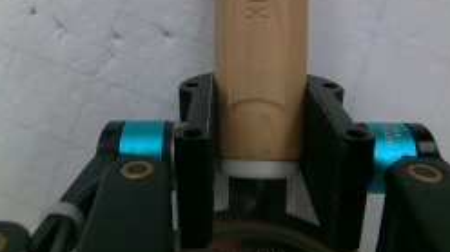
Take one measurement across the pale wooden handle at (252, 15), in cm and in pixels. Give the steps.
Actual span ≈ 1.9 cm
Edges: (217, 15), (306, 16)
Span in pixels = sqrt((306 - 217)^2 + (16 - 15)^2) = 89 px
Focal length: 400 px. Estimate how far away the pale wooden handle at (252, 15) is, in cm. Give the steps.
Depth = focal length * actual span / span in pixels = 400 * 1.9 / 89 = 8.5 cm
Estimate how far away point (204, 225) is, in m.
0.072
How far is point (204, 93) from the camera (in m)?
0.082
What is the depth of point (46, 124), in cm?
10.9
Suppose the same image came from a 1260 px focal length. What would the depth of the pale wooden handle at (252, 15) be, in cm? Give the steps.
Depth = focal length * actual span / span in pixels = 1260 * 1.9 / 89 = 26.9 cm
